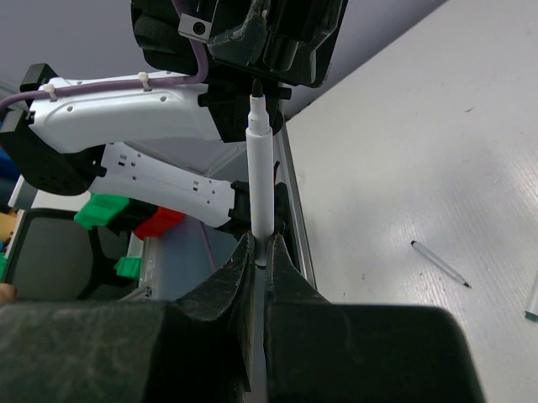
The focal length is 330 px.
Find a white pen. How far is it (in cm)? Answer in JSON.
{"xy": [417, 245], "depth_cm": 44.7}
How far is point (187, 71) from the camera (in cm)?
26.7
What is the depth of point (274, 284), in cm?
8.9
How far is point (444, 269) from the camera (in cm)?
41.5
